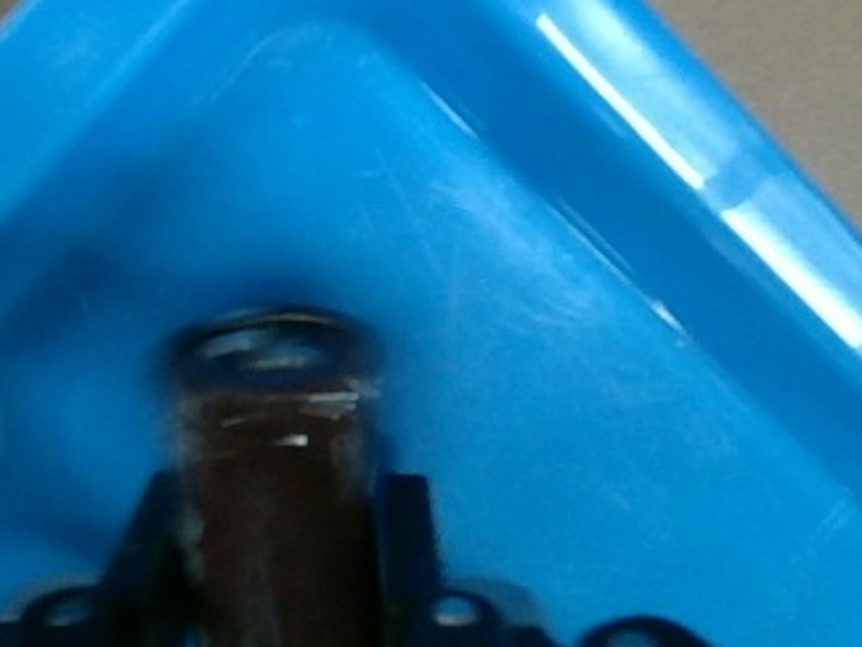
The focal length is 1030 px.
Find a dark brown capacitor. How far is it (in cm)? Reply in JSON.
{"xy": [277, 383], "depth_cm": 13.2}
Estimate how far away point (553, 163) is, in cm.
14.2
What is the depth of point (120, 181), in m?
0.14
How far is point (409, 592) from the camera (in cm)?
12.4
